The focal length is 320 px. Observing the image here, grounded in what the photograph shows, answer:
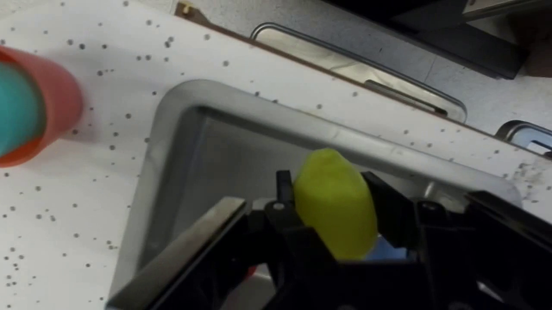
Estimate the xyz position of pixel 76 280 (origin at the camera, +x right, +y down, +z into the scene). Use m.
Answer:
(-0.133, 0.085, 0.212)

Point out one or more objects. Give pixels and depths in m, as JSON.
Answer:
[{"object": "red cup", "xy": [64, 94], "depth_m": 0.164}, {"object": "teal cup", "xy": [19, 107], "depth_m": 0.136}, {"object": "grey metal sink", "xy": [267, 113], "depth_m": 0.191}]

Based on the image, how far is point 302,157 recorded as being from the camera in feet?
0.849

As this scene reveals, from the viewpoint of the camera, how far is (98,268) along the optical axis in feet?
0.690

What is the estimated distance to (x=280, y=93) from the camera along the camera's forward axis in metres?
0.191

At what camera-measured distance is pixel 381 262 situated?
97 millimetres

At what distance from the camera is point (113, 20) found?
0.175m

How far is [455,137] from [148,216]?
20.2 cm

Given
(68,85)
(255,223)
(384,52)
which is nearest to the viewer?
(255,223)

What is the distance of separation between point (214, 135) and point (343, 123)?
0.342 ft

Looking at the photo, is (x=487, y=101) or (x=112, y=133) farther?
(x=487, y=101)

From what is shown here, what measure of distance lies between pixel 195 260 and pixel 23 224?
174 mm

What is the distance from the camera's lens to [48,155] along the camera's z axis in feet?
0.628

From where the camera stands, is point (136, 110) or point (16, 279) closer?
point (136, 110)

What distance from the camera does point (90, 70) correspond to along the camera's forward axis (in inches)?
7.12

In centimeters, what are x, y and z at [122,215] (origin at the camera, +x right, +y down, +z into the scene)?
(-9.8, 3.9, 20.3)

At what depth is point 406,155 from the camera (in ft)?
0.668

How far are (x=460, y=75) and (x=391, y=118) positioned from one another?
2.285 ft
